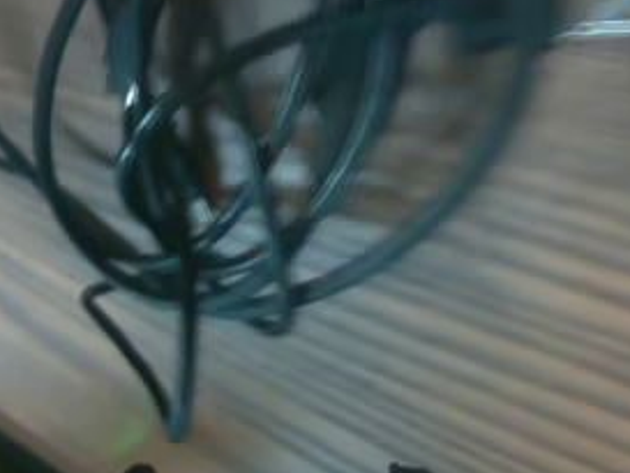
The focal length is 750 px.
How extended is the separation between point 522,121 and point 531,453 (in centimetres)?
8.0

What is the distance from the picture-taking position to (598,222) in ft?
0.44

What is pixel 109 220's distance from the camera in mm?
224

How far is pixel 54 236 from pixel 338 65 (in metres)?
0.14

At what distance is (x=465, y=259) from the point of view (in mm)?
155

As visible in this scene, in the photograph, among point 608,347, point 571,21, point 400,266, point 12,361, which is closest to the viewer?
point 571,21

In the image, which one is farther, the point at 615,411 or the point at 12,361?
the point at 12,361

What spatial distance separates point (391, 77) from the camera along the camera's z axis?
14.2 centimetres

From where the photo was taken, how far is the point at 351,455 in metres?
0.21

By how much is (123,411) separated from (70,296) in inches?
2.04

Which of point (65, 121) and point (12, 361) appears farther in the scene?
point (12, 361)

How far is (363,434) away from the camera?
0.669 ft

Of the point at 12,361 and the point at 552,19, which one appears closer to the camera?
the point at 552,19

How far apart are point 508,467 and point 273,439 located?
0.261 ft

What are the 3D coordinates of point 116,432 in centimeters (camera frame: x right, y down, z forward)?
(-8.0, 7.9, 29.8)

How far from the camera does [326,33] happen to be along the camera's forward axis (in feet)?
0.47

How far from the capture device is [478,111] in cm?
13.7

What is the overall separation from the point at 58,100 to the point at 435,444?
139mm

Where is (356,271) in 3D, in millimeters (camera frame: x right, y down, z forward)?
(9, 8, 172)

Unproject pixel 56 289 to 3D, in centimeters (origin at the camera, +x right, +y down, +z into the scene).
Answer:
(-9.4, 1.9, 26.7)

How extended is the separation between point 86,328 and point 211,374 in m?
0.06

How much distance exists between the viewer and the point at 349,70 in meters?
0.15

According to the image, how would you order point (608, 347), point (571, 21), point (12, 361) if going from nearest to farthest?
point (571, 21)
point (608, 347)
point (12, 361)
